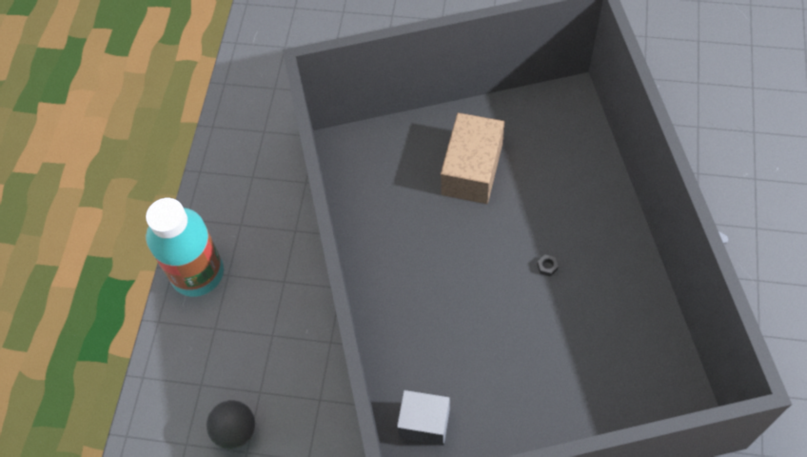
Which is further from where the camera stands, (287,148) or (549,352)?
(287,148)

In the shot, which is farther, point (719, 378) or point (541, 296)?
point (541, 296)

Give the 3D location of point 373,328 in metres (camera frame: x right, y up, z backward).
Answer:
(-0.026, -0.088, -0.847)

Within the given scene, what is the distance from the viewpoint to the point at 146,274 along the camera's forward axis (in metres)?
1.814

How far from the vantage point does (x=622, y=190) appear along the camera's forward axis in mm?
899

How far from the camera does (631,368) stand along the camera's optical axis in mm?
819

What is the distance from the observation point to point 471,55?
2.943 ft

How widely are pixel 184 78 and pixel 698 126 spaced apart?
1338mm

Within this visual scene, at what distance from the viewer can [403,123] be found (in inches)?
37.20

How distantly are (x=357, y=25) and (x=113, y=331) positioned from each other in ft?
3.216

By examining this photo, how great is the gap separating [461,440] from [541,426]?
0.223 feet

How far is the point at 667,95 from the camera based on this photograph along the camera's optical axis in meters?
0.949

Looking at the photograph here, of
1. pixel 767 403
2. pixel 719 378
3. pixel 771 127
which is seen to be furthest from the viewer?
pixel 771 127

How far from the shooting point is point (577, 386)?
0.814 meters

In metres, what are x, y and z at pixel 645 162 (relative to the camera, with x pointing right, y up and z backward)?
(0.213, 0.058, -0.849)

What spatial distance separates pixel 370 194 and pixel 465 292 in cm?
13.4

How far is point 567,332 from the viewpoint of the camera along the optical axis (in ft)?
2.744

